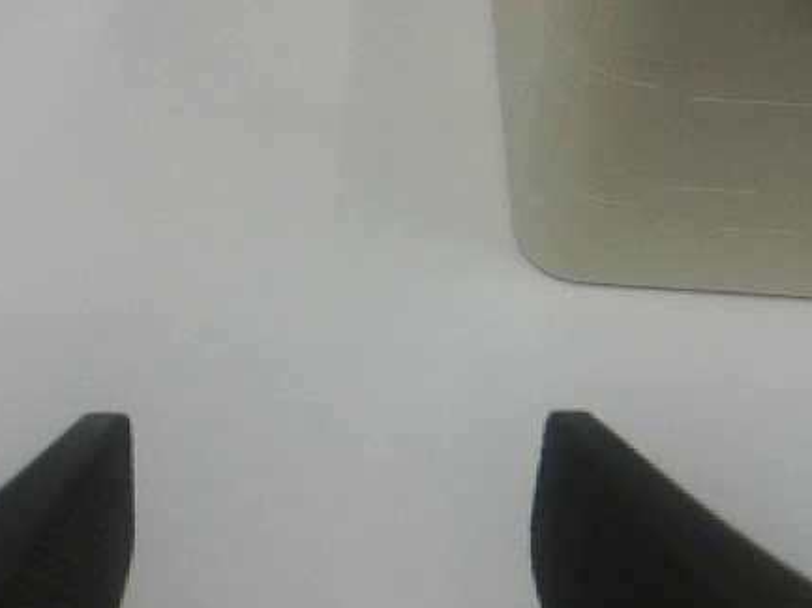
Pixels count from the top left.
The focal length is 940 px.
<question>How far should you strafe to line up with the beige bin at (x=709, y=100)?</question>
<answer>right 14.4 cm</answer>
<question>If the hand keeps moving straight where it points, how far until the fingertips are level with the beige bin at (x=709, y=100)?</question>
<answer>approx. 24.0 cm</answer>
